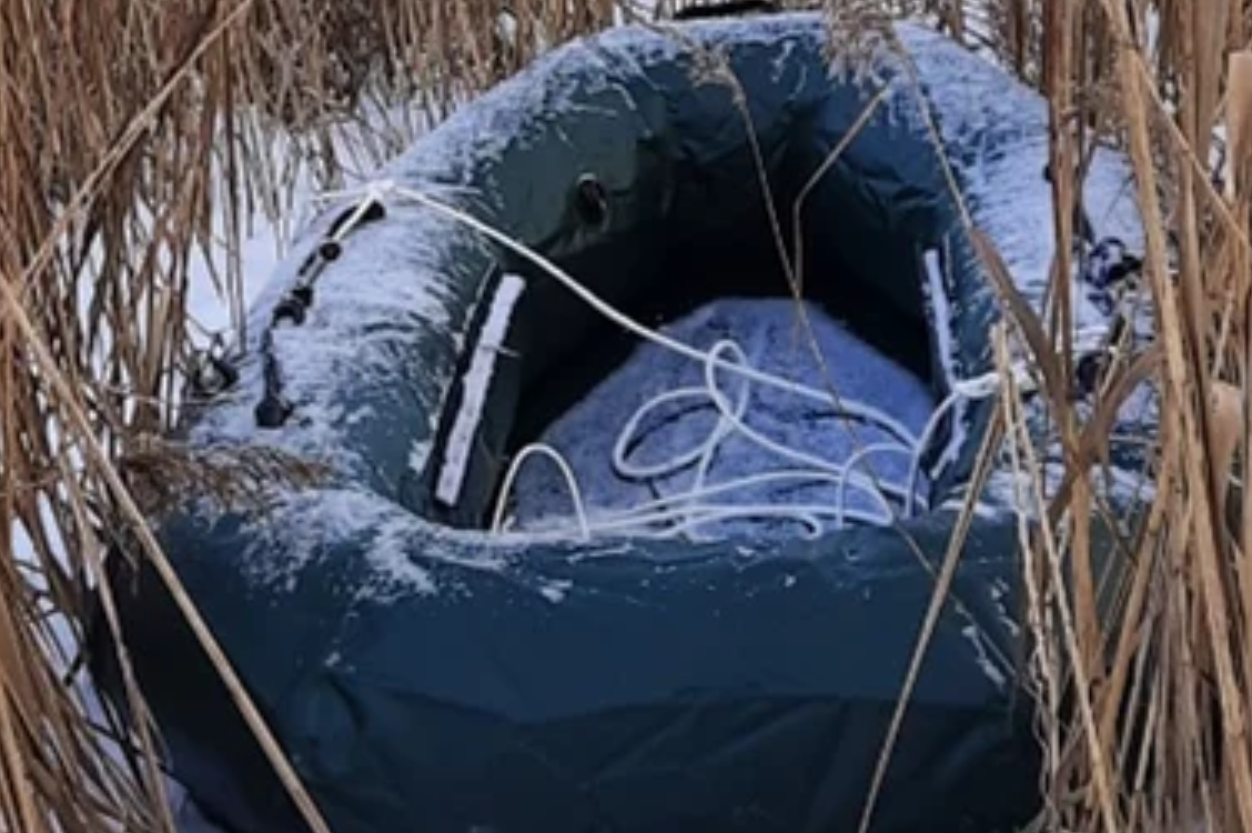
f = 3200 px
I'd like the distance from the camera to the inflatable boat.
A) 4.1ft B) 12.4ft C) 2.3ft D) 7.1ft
B
